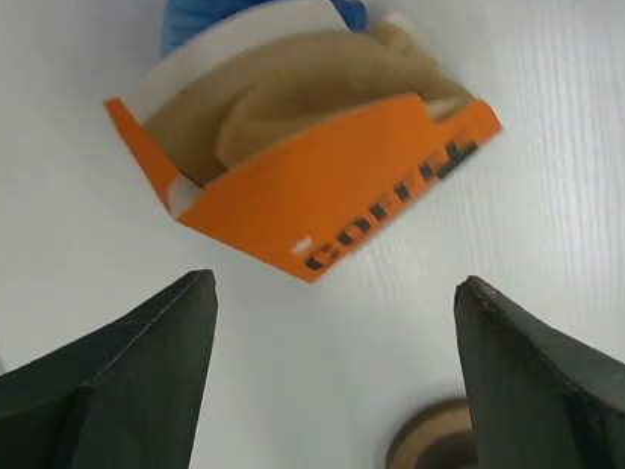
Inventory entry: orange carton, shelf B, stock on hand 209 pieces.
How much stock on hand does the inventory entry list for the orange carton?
The entry lists 209 pieces on hand.
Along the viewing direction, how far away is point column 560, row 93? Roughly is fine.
Around 32 cm.
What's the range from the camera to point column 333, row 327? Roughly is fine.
I'd estimate 36 cm.
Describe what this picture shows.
An open orange pack of tan coffee filters sits on a pale surface between two dark gripper fingers, with something blue behind it and part of a round brown object at the bottom.
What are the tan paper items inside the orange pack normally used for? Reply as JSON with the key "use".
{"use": "filtering coffee grounds when brewing coffee"}
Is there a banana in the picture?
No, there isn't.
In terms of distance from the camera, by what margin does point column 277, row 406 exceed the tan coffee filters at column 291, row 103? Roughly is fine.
Looks like 13 cm.
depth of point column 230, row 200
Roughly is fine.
I'd say 21 cm.
